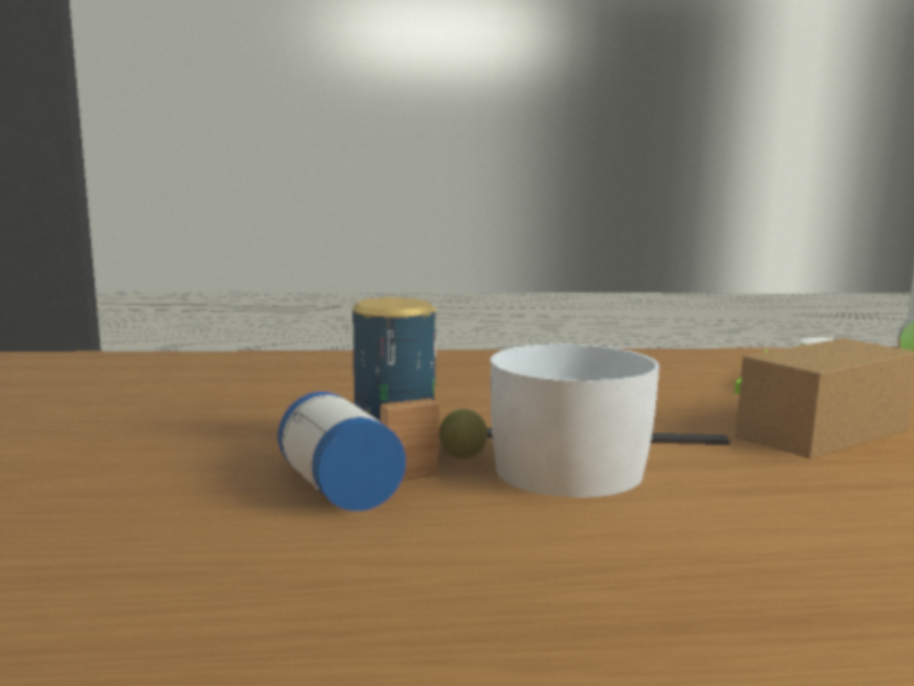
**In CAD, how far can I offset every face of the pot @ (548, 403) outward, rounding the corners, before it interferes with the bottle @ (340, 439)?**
0.08 m

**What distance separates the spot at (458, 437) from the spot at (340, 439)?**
0.14 m

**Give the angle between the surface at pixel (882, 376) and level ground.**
90°

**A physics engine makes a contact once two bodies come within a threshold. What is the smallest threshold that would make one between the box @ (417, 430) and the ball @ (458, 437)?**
0.02 m

